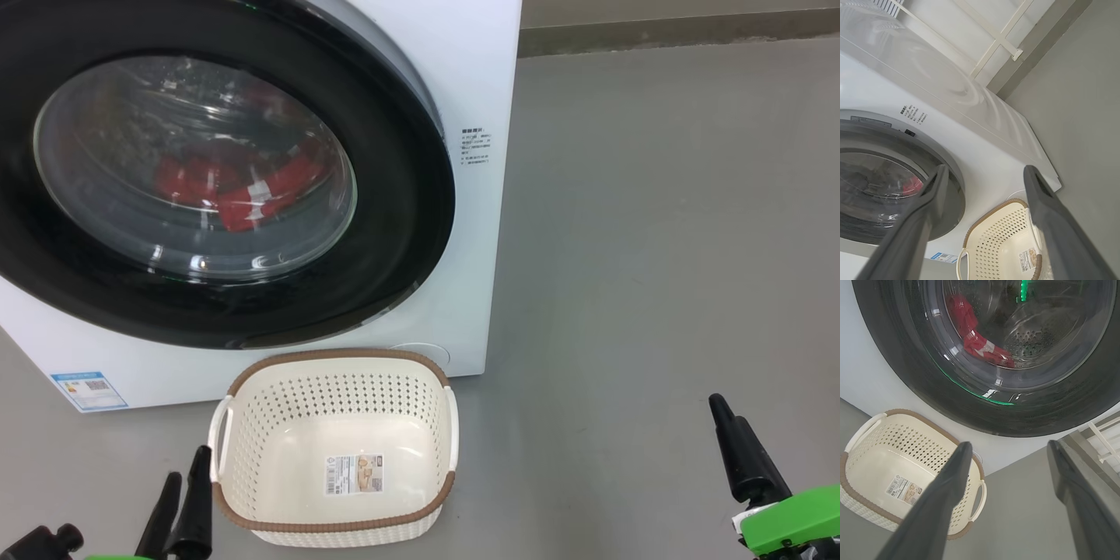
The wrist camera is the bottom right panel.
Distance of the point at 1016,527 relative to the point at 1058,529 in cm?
Around 28.2 cm
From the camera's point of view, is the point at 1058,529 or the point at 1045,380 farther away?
The point at 1058,529
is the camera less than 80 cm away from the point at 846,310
Yes
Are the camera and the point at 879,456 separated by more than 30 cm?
Yes
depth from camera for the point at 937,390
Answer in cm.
Around 37.4 cm
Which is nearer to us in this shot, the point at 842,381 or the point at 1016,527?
The point at 842,381
